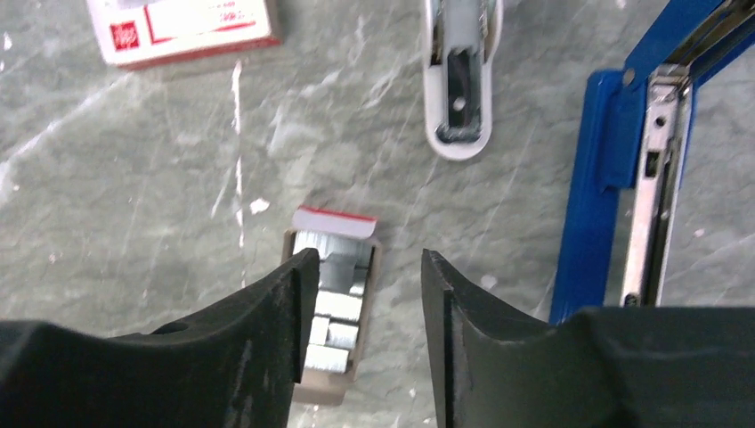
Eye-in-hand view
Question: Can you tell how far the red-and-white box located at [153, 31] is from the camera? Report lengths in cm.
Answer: roughly 15.0 cm

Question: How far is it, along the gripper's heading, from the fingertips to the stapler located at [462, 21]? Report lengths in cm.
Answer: roughly 6.4 cm

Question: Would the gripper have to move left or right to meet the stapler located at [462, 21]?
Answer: right

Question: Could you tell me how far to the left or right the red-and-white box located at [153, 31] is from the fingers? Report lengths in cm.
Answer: 8.5 cm to the left

